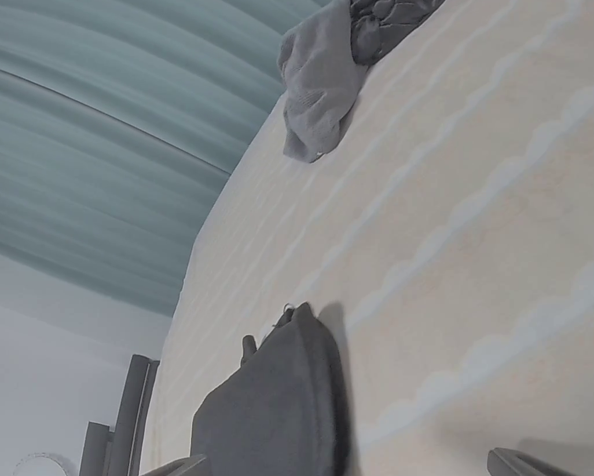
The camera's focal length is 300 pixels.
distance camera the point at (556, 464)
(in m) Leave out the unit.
0.057

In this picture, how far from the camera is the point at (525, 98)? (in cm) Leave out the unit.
14.5

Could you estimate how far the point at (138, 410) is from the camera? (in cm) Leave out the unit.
202.9

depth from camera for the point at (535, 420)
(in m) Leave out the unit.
0.072

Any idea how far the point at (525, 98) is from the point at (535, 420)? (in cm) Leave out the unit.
17.4

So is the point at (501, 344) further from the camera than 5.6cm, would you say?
yes

